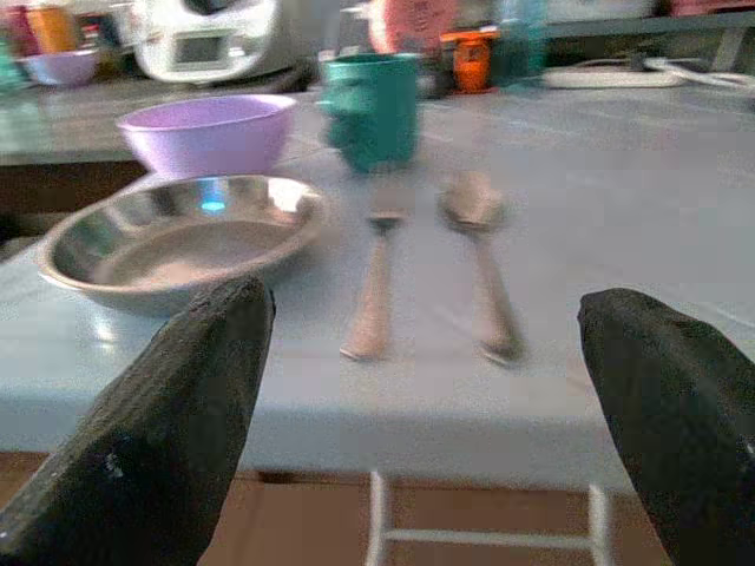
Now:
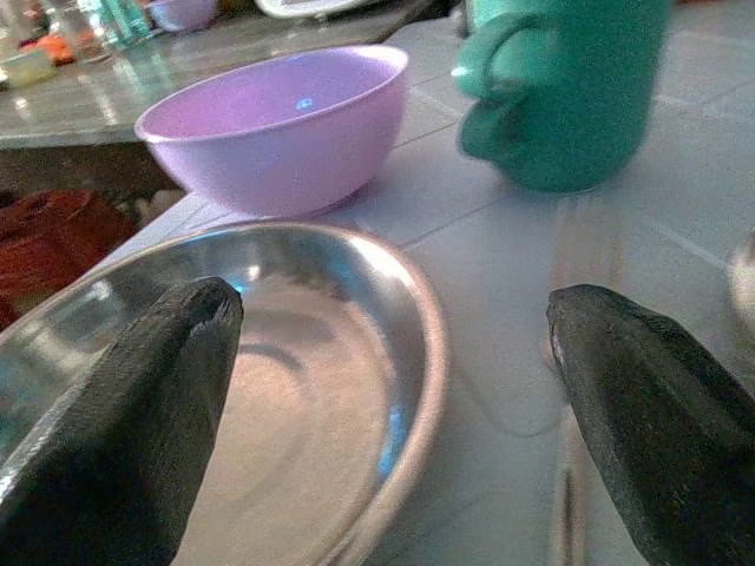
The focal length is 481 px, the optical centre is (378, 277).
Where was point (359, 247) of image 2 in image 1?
[284, 177]
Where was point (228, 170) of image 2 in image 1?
[208, 143]
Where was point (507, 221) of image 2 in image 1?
[353, 182]
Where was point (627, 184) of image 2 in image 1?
[409, 168]
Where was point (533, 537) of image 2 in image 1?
[369, 252]
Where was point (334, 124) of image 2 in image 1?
[267, 123]
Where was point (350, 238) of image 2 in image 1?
[279, 174]
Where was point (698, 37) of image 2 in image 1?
[452, 114]
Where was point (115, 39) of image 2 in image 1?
out of view
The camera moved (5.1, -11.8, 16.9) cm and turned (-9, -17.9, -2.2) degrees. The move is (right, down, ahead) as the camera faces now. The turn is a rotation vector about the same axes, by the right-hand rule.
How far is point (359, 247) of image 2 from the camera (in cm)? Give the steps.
In image 1: (284, 177)
Lens distortion: small
With the camera's turn undone = (284, 177) rotated by (9, 17.9, 2.2) degrees = (441, 95)
Shift in y = 95 − 247 = -152 px
Pixels from centre = 95 − 277 = -182 px
Depth = (focal length × move down − pixels from centre × move ahead) / shift = (481 × (-11.8) − (-182) × 16.9) / (-152) = (-5675.8 − (-3075.8)) / (-152) = -2600 / (-152) = 17.1 cm
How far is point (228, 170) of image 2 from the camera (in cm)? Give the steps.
In image 1: (208, 143)
Lens distortion: small
With the camera's turn undone = (208, 143) rotated by (9, 17.9, 2.2) degrees = (367, 64)
Shift in x = 367 − 228 = 139 px
Pixels from centre = 367 − 378 = -11 px
Depth = (focal length × move right − pixels from centre × move ahead) / shift = (481 × 5.1 − (-11) × 16.9) / 139 = (2453.1 − (-185.9)) / 139 = 2639 / 139 = 19.0 cm
